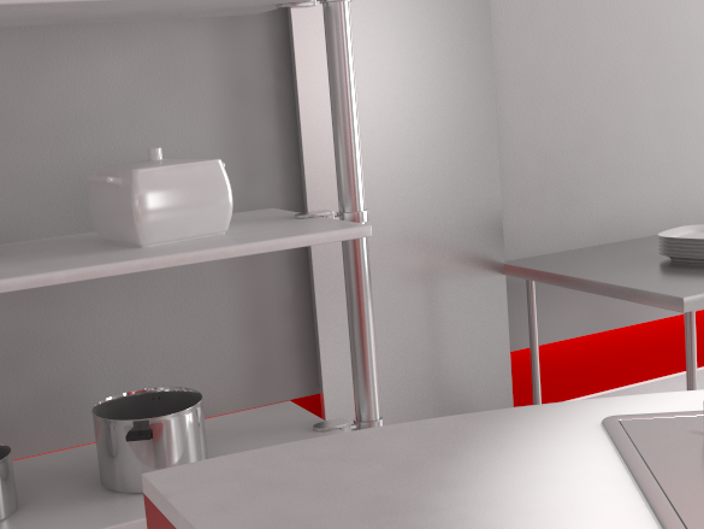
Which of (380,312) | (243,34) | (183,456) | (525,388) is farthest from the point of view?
(525,388)

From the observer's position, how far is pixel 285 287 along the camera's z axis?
9.23ft

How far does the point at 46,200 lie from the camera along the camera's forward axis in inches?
98.6

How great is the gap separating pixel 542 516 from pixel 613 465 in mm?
123

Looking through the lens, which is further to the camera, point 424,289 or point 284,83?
point 424,289

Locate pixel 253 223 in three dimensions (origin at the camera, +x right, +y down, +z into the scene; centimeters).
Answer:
(-23, -9, 243)

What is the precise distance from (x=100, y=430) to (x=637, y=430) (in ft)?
4.89

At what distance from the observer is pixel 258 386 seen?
2.81m

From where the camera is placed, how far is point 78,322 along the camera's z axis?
8.44ft

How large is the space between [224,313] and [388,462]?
71.1 inches

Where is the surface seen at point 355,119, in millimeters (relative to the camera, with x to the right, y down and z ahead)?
(8, -335, 2469)

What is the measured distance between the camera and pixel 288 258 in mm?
2807

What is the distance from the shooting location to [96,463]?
2.43m

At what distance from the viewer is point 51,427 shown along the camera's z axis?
8.44ft

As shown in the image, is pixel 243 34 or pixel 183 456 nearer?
pixel 183 456

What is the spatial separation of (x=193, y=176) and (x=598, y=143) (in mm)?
1491

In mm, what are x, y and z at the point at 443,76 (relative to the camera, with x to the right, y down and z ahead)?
(246, -507, 2879)

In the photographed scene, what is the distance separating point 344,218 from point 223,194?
350mm

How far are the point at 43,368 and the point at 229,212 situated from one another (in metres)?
0.65

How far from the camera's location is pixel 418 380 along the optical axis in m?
2.95

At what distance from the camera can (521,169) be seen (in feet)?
10.2

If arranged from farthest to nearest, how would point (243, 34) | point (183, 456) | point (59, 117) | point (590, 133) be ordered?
point (590, 133), point (243, 34), point (59, 117), point (183, 456)
